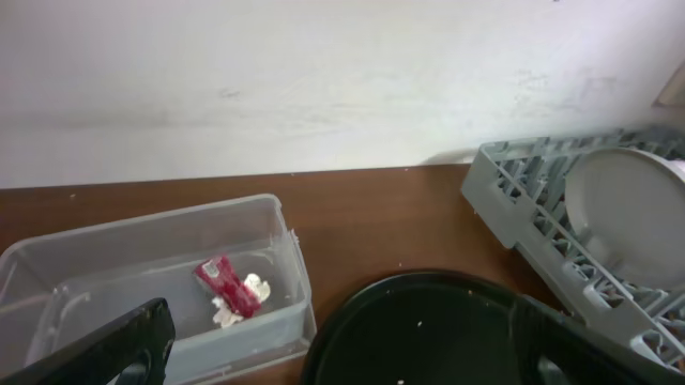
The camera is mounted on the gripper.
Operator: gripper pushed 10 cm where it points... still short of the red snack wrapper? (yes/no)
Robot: Yes
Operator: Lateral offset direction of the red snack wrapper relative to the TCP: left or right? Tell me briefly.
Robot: Left, judging by the image.
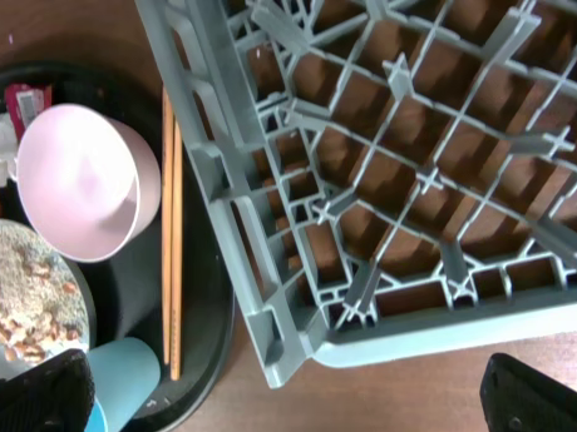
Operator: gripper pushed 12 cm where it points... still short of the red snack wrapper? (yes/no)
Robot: Yes
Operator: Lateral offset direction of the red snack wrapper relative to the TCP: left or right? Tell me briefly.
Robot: Left, judging by the image.
